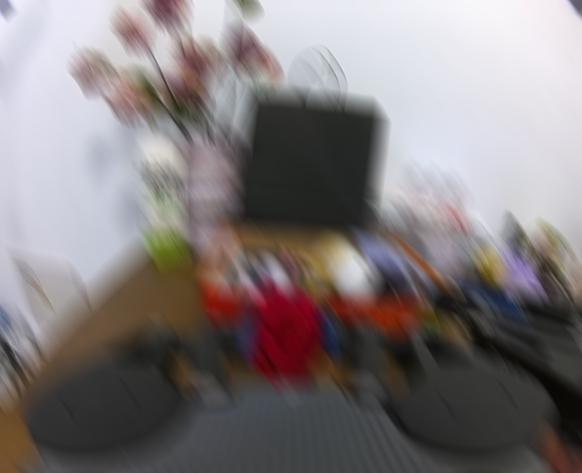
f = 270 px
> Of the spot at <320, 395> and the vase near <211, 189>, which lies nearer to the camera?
spot at <320, 395>
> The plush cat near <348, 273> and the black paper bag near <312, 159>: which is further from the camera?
black paper bag
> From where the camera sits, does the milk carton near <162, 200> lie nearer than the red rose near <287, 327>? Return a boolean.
false
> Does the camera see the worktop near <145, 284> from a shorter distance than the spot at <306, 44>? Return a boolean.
true
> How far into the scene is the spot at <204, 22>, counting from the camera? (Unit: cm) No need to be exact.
46
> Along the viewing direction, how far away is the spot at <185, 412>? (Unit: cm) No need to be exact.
5
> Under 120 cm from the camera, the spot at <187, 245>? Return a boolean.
true
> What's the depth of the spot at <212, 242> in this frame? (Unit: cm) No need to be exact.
53
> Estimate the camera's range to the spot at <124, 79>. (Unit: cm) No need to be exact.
32
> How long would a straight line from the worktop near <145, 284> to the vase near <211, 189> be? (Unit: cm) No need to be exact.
21
